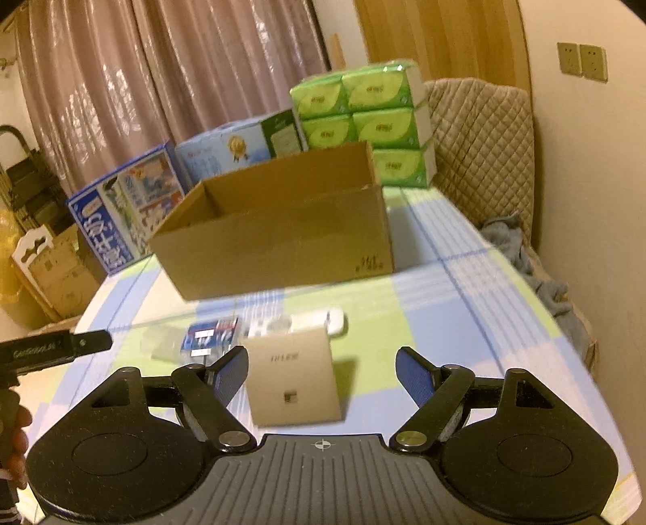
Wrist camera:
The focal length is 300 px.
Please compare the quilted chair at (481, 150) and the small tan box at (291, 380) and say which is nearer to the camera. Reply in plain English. The small tan box, I think.
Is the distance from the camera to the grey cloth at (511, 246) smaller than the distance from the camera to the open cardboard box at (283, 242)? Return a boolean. false
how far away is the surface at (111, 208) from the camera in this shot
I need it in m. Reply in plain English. Depth: 0.534 m.
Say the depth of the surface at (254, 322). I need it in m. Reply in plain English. About 0.364 m from the camera.
